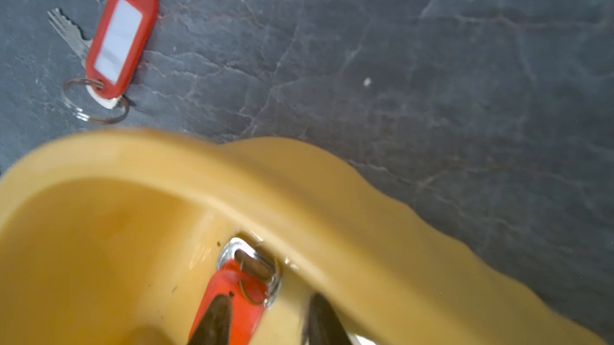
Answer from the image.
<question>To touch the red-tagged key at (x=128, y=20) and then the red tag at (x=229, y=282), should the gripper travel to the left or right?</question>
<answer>Right</answer>
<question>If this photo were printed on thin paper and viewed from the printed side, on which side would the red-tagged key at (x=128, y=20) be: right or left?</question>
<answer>Left</answer>
